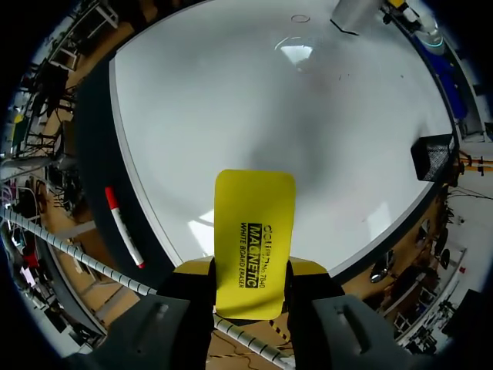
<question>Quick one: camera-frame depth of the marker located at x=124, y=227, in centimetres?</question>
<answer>~19.6 centimetres</answer>
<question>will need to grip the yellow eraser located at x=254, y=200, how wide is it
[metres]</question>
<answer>~0.044 metres</answer>
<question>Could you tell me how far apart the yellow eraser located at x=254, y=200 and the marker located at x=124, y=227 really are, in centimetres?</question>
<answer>~23.6 centimetres</answer>
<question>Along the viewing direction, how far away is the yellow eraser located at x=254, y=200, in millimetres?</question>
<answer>~89 millimetres</answer>
